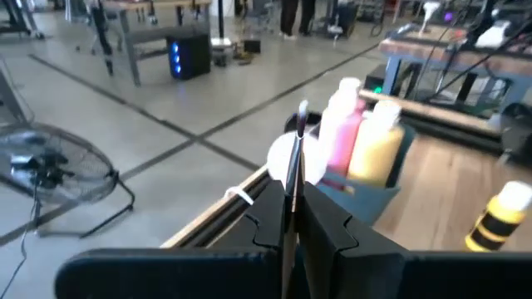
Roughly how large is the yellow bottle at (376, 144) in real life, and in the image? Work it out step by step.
Physical size ~ 10.3 cm
Opposite edges: (364, 182), (391, 101)
Size in pixels = sqrt((391 - 364)**2 + (182 - 101)**2) = 85 px
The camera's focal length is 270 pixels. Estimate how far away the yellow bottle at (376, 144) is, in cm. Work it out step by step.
Distance from the camera = focal length * physical size / size in pixels = 270 * 10.3 / 85 = 32.7 cm
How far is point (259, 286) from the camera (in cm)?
3.6
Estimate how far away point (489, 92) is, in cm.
219.2
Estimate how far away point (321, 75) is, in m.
3.699
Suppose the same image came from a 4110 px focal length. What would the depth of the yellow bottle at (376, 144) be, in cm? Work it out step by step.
Distance from the camera = focal length * physical size / size in pixels = 4110 * 10.3 / 85 = 498.0 cm
